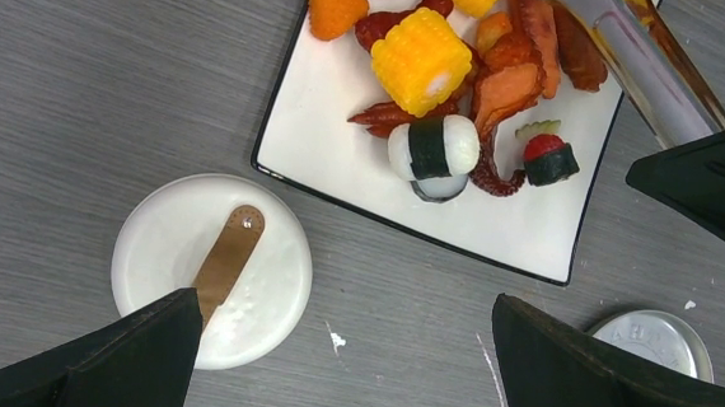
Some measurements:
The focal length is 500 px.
How far from the tips of my gripper is the white lid at pixel (169,233)? around 143 mm
How far from the tips of my gripper is the white plate at pixel (525,233)? around 204 mm
